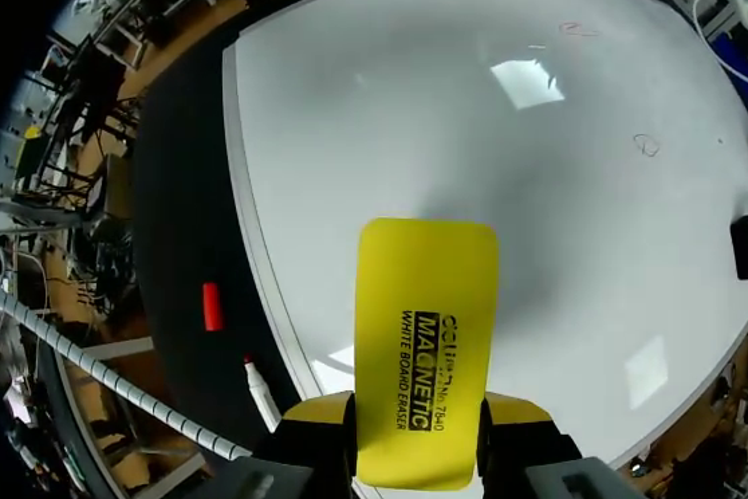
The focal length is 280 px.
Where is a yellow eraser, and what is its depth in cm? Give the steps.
Location: (426, 272)
Edge pixels: (354, 352), (488, 358)
Span in pixels = sqrt((488 - 354)^2 + (358 - 352)^2) = 134 px
True span ≈ 4.3 cm
Depth = focal length * true span / span in pixels = 280 * 4.3 / 134 = 9.0 cm
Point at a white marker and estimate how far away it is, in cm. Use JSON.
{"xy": [259, 391], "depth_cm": 17.4}
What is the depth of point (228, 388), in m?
0.18
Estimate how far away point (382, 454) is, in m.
0.08
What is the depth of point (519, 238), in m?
0.18
